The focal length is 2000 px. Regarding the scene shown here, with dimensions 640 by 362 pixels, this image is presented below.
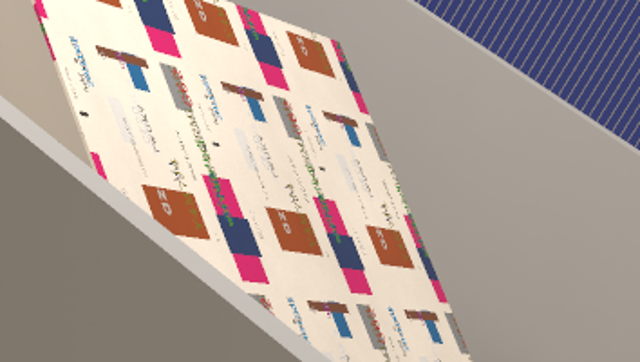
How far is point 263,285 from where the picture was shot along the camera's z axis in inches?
22.93

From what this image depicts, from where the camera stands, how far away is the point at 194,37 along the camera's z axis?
62.3 cm

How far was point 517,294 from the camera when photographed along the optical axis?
0.76 m

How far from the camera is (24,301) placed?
1.281 ft

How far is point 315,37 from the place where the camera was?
72.1cm

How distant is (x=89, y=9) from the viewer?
0.56m

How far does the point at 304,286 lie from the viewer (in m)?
0.61
